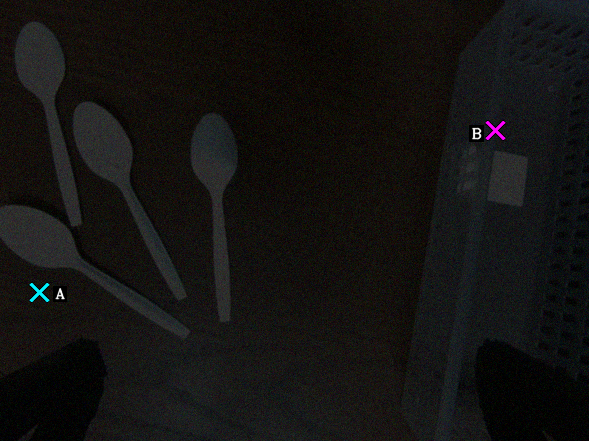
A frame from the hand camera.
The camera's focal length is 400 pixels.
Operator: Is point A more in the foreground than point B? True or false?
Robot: false
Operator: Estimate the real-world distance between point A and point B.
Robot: It comes to 34.9 centimeters.
